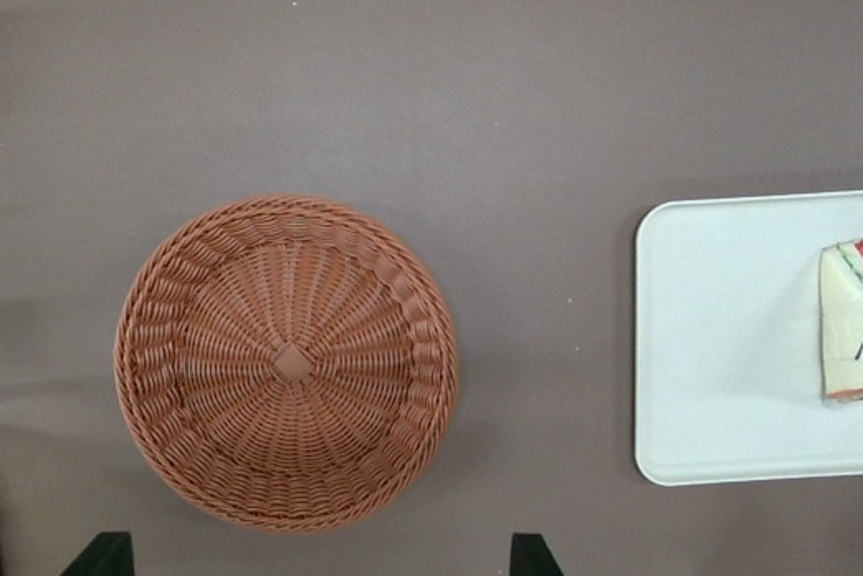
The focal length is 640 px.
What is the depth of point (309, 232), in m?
0.557
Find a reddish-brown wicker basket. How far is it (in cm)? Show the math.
Pixel: (288, 361)
Opposite edges: (114, 363), (457, 363)
Apparent size = 457 - 114 = 343 px
Physical size ~ 29.0 cm
Distance from the camera = focal length * physical size / apparent size = 640 * 29.0 / 343 = 54.1 cm
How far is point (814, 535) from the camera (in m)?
0.624
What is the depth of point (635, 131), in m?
0.565
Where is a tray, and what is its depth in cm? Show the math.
Pixel: (728, 369)
Opposite edges: (767, 197), (767, 479)
Apparent size = 479 - 197 = 282 px
Physical size ~ 26.6 cm
Distance from the camera = focal length * physical size / apparent size = 640 * 26.6 / 282 = 60.4 cm
